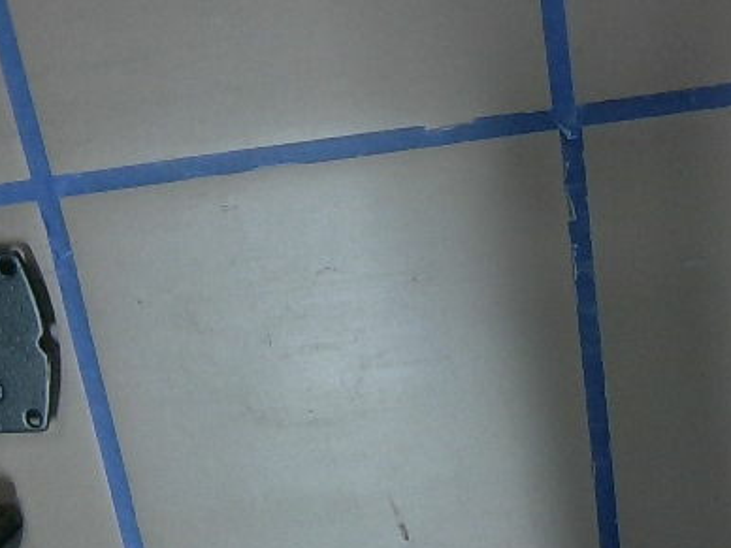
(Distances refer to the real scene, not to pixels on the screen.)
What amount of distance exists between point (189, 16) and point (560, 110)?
167 mm

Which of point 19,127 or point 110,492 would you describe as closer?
point 19,127

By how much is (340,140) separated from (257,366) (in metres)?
0.116

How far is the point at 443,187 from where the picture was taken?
39.8cm

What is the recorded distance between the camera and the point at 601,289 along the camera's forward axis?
40.0 cm

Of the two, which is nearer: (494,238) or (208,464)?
(494,238)

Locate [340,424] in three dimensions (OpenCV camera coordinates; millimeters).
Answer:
(-12, 74, 429)

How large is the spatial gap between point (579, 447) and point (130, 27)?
0.283 metres

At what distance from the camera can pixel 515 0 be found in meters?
0.377

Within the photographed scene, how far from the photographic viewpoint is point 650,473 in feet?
1.372

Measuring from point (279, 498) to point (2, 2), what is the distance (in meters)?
0.261

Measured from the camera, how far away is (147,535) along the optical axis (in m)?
0.454

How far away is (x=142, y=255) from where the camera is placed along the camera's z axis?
0.420 m

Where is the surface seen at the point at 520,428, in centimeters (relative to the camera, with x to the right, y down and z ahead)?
(7.6, 7.6, 42.0)

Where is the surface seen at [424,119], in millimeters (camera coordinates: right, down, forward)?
(27, -69, 392)

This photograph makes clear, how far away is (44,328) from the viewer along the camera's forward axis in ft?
1.400

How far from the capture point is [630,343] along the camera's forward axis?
0.405 meters

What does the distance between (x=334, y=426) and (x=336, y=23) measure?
189 millimetres

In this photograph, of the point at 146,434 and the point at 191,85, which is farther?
the point at 146,434

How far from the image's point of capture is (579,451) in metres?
0.419

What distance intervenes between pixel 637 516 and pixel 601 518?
0.059 ft
